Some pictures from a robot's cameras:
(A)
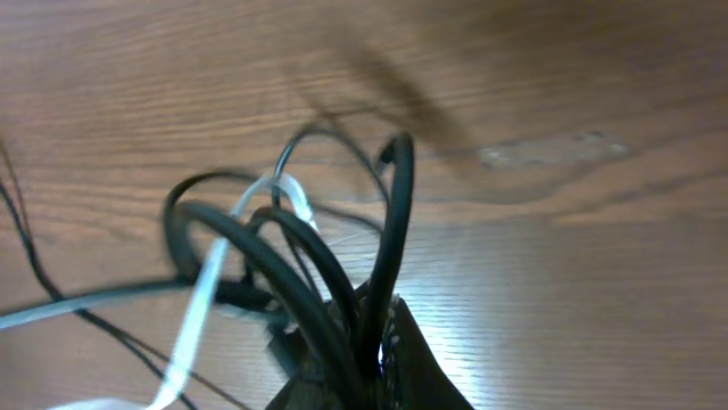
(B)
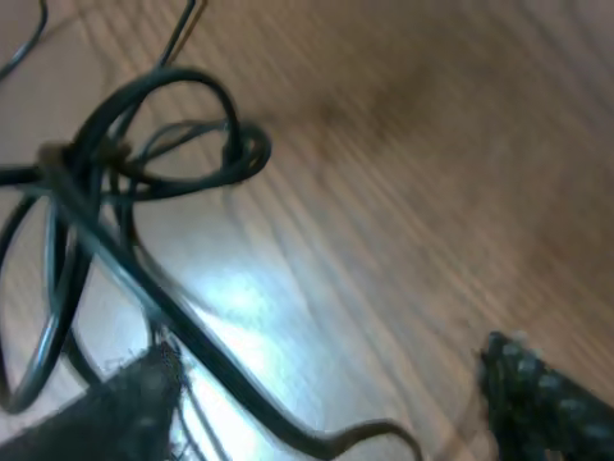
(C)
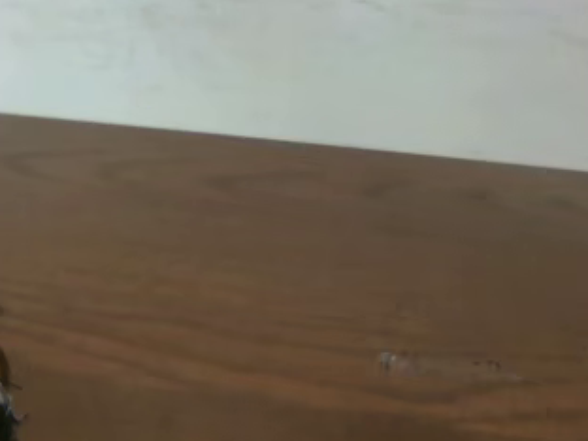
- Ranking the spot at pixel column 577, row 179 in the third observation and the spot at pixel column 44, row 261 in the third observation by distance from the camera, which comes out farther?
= spot at pixel column 577, row 179 in the third observation
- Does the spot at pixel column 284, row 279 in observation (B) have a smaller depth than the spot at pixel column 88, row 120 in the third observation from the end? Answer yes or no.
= Yes.
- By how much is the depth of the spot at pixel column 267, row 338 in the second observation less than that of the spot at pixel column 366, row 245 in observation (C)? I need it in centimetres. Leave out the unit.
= 20.1
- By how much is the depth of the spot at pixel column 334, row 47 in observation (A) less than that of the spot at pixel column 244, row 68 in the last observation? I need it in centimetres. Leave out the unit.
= 34.6
